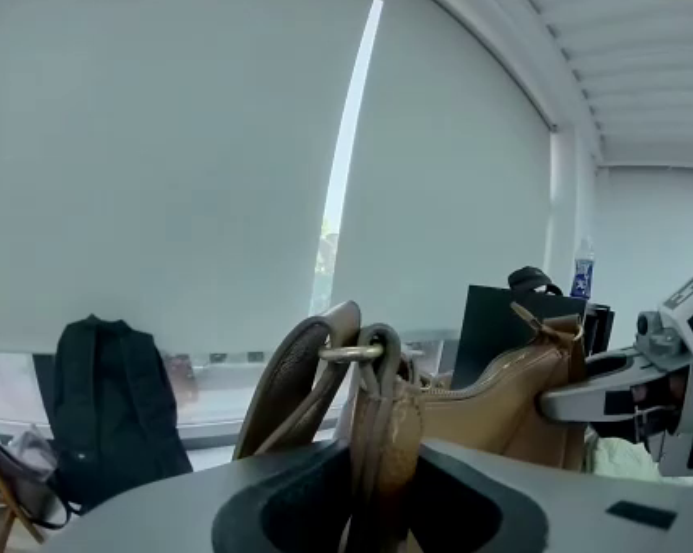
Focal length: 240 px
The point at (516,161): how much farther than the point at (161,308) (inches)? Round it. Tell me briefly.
By about 28 in.

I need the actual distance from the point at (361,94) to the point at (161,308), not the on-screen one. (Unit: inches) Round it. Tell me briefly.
Roughly 36 in in a straight line.

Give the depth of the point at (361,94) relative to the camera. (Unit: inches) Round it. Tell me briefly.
31 in from the camera.

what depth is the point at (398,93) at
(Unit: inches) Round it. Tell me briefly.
Depth: 34 in.

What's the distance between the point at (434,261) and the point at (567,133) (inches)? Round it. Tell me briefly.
About 80 in, straight-line.

